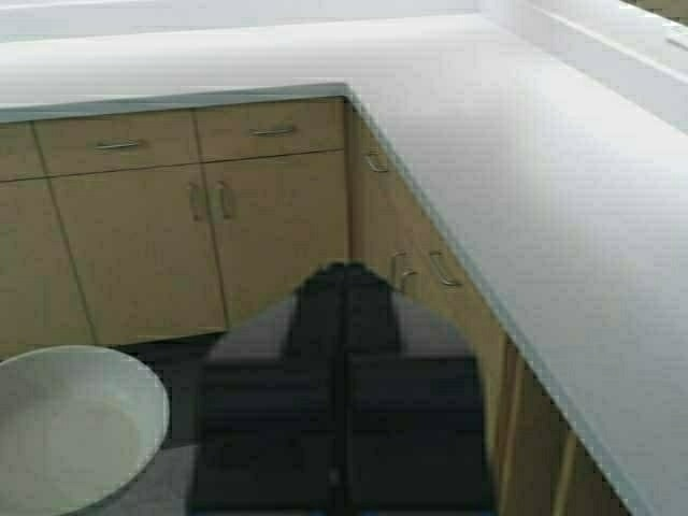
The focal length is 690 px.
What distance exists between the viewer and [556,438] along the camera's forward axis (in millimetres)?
927

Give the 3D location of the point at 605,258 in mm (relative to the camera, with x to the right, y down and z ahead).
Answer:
(317, 24, 941)

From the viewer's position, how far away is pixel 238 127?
1583 millimetres

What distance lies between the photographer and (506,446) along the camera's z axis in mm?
965

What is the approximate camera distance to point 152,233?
1674mm

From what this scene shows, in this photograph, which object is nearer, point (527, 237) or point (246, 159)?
point (527, 237)

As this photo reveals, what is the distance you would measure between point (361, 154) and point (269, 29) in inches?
23.66

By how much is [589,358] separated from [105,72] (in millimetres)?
1312

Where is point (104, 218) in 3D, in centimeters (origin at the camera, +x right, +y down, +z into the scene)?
(-62.5, -5.1, 162.3)

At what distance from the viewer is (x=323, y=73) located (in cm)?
158.8

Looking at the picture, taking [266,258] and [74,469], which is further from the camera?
[266,258]

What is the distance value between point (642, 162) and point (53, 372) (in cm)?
99.0

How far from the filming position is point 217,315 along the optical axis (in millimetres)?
1840

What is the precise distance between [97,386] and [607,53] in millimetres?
1266

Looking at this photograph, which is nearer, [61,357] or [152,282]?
[61,357]

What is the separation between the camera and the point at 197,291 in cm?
179.0

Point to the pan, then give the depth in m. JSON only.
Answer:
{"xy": [65, 435], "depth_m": 0.504}

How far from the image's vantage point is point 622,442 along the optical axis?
65.6cm
